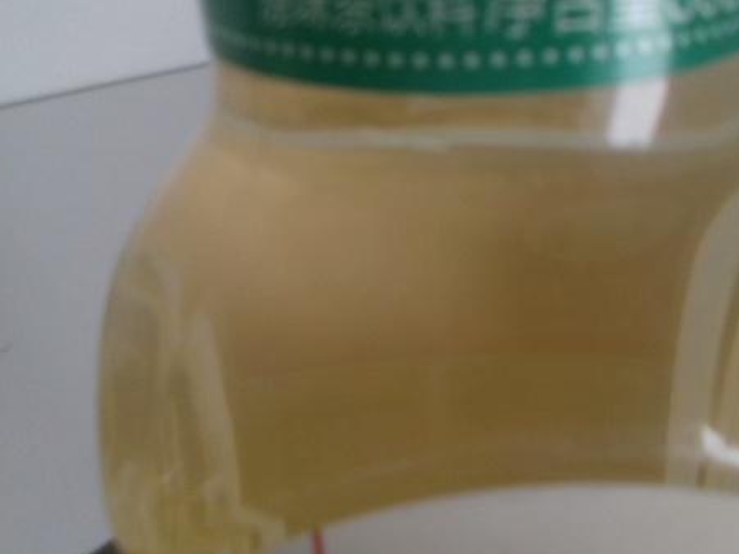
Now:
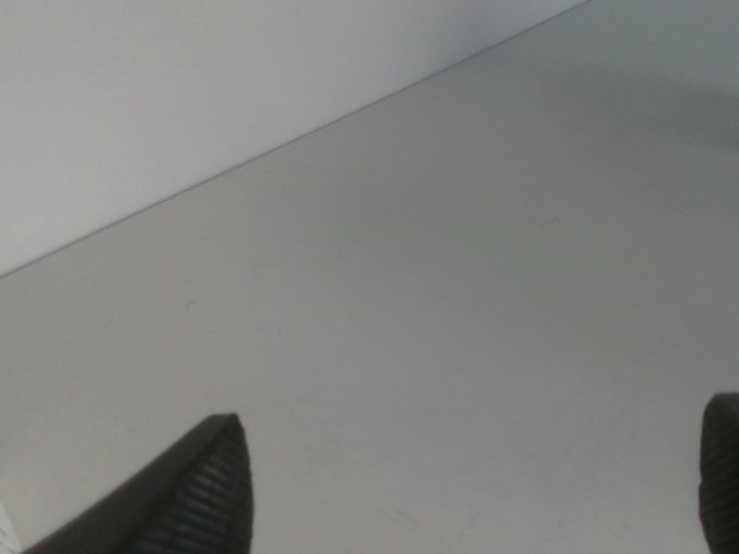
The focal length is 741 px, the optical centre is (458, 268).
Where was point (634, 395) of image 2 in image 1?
out of view
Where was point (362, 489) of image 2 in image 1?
out of view
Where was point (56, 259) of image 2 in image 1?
out of view
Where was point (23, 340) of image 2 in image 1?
out of view
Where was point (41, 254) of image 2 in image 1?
out of view
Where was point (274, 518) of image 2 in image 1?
out of view
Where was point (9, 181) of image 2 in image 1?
out of view
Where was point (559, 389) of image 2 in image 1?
out of view
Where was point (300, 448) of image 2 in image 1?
out of view
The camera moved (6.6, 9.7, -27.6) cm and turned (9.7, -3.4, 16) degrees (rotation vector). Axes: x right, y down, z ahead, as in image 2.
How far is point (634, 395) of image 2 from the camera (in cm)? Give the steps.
Match in image 1: out of view, so can't triangulate
Depth by eye ~ 46.6 cm
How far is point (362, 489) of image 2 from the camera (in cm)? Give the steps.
Match in image 1: out of view, so can't triangulate
Depth by eye ~ 44.5 cm
